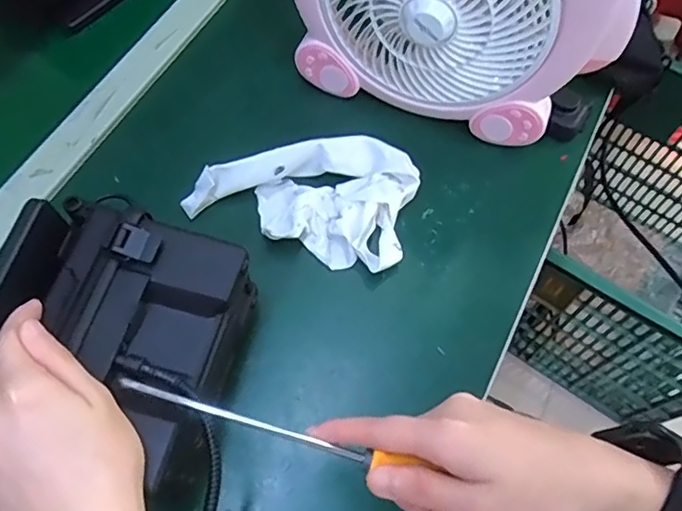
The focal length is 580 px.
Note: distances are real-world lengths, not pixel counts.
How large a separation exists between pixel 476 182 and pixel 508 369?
0.746m

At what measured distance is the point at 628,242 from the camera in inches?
48.94

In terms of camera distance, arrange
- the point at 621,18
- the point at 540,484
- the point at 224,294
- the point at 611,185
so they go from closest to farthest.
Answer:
the point at 540,484 → the point at 224,294 → the point at 621,18 → the point at 611,185

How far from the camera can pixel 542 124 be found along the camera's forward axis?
0.495 metres

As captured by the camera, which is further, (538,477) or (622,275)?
(622,275)

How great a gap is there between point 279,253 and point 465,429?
242 millimetres

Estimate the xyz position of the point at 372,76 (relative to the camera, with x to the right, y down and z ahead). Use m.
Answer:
(0.028, -0.162, 0.523)

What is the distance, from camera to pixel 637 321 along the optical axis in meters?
0.834

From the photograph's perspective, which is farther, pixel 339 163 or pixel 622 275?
pixel 622 275

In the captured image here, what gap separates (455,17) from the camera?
43.2cm

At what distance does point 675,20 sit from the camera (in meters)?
1.363

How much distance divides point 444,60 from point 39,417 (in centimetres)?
38.7

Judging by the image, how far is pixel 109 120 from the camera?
54.0 cm

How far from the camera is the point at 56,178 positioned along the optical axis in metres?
0.515

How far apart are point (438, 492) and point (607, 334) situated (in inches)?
28.83

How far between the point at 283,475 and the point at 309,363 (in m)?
0.084

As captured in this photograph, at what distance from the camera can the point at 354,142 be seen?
498 mm

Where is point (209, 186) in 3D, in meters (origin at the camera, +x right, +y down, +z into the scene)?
(-0.111, -0.058, 0.488)

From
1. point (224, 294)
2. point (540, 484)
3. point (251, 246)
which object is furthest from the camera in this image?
point (251, 246)

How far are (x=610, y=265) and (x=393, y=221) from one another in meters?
0.911

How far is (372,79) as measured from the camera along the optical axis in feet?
1.725

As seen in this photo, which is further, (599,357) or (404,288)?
(599,357)

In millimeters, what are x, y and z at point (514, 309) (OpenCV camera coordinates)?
(141, 44, 468)
